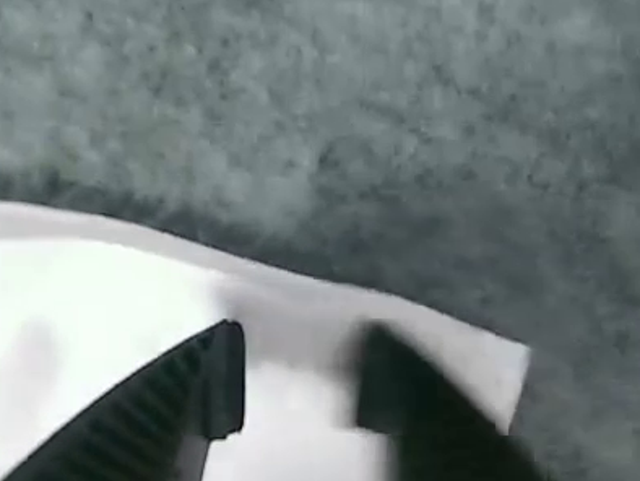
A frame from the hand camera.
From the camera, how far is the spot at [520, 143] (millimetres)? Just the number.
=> 115
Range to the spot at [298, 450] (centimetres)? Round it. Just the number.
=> 14
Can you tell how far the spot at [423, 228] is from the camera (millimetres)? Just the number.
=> 120
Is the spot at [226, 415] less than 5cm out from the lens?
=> No.
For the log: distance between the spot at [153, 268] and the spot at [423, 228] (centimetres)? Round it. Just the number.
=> 4
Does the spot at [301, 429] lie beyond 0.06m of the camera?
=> Yes.
